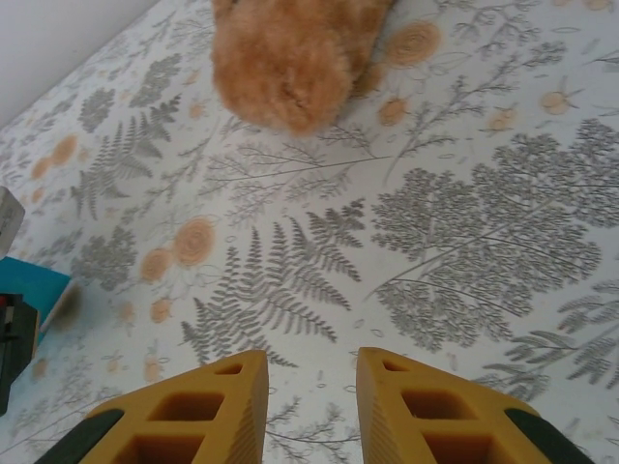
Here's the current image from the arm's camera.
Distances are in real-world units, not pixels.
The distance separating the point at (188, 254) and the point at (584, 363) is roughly 25.4 cm.
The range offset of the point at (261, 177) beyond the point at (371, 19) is 4.9 cm.
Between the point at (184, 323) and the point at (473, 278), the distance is 19.6 cm.
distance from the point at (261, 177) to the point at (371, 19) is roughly 12.9 cm
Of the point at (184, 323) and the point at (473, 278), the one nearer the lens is the point at (473, 278).
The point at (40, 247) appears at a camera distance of 38.6 cm.
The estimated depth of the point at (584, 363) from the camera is 16.8 cm.
